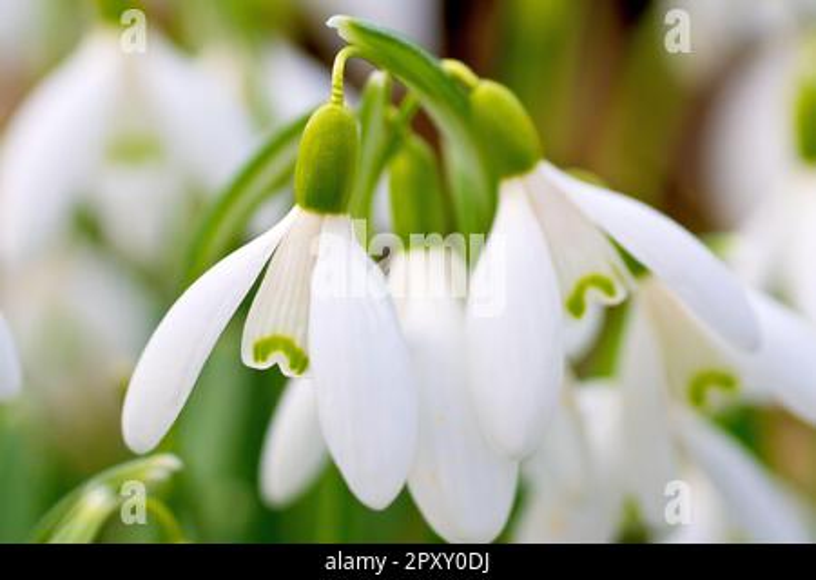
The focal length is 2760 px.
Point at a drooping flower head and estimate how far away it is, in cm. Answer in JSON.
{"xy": [301, 323], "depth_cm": 20.4}
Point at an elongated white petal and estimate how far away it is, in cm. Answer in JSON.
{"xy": [359, 368], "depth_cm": 19.7}
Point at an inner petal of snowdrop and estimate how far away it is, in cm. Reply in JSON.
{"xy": [283, 303], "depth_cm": 20.3}
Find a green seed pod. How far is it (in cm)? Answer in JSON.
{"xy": [327, 160], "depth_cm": 20.2}
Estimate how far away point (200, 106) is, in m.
0.274
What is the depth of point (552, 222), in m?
0.215
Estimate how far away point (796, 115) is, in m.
0.267
